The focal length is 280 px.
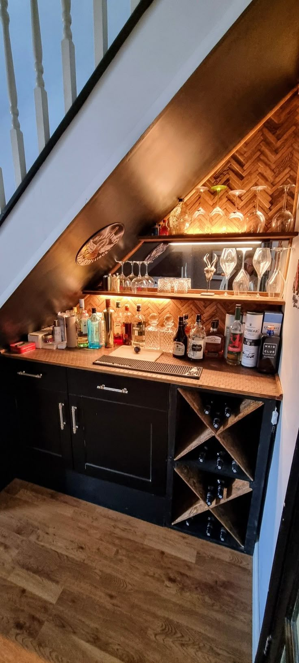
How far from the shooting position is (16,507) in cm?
174

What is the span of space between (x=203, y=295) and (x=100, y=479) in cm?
126

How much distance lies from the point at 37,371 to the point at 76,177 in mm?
1084

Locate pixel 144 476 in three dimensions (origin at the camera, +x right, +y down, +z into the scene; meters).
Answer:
(-0.03, 0.82, 1.60)

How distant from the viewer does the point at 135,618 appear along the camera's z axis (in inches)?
47.7

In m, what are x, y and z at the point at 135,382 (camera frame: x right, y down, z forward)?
(-0.07, 0.26, 1.47)

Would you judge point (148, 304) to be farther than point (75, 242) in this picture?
Yes

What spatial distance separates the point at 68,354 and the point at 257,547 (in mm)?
1422

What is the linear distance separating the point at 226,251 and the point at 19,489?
78.5 inches

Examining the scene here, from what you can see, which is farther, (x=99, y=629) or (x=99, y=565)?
(x=99, y=565)

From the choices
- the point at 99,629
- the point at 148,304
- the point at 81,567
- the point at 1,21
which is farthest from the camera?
the point at 148,304

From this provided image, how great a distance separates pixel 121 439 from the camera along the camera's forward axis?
1.60 m

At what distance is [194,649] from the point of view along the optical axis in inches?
44.2

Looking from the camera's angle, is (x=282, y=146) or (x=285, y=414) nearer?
(x=285, y=414)

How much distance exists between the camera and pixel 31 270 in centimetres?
130

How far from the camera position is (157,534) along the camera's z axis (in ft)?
5.21

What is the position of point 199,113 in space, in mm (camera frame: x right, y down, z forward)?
(190, -834, 1087)

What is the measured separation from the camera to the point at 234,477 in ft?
4.63

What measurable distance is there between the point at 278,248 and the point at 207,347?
0.66 metres

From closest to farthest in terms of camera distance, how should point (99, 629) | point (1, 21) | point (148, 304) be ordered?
point (1, 21), point (99, 629), point (148, 304)

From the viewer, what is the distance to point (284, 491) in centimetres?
90

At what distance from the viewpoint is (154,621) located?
1204mm

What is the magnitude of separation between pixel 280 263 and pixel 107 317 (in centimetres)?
106
